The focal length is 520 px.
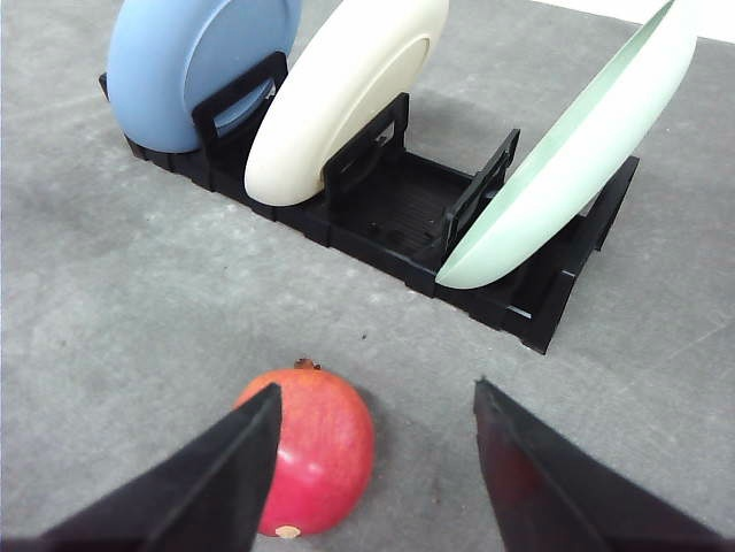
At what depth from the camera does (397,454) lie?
30.0cm

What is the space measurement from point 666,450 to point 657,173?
25.1 cm

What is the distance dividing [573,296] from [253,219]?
0.255m

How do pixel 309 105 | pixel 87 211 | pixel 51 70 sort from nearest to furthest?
pixel 309 105 → pixel 87 211 → pixel 51 70

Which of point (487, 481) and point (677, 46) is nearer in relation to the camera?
point (487, 481)

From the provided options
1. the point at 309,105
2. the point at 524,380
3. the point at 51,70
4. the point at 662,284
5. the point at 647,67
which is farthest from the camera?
the point at 51,70

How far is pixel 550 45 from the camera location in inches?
23.17

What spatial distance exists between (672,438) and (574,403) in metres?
0.055

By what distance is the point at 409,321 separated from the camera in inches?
14.13

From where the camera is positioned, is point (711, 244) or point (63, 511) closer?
point (63, 511)

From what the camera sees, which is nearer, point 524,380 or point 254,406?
point 254,406

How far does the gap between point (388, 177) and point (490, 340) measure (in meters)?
0.173

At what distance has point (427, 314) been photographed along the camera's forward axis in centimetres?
36.2

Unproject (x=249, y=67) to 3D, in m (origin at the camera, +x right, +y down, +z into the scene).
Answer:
(-0.105, -0.171, 0.431)

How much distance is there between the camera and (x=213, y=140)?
42.2 cm

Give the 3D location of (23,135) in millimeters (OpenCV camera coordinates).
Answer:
(-348, -137, 512)

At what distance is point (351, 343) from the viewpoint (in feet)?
1.144

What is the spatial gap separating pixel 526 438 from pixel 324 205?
1.009ft

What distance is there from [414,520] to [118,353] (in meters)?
0.219

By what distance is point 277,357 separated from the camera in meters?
0.343

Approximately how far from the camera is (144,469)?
0.299m

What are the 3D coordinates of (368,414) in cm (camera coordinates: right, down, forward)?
(-0.5, 7.2, 26.8)

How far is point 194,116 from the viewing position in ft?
1.303
